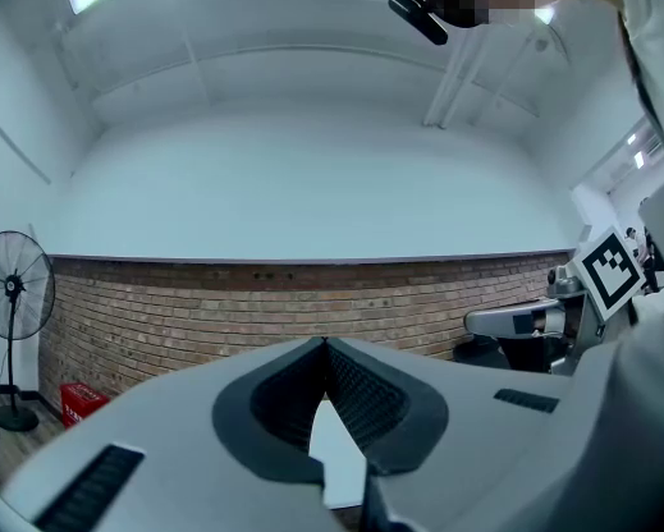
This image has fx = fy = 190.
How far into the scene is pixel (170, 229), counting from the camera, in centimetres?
98.0 centimetres
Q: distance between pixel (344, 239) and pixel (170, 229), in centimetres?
108.7 centimetres
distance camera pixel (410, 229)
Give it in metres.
1.138 metres
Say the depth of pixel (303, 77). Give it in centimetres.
134.7 centimetres
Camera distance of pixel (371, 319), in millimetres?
1088 millimetres
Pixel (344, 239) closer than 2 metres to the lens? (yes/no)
Yes
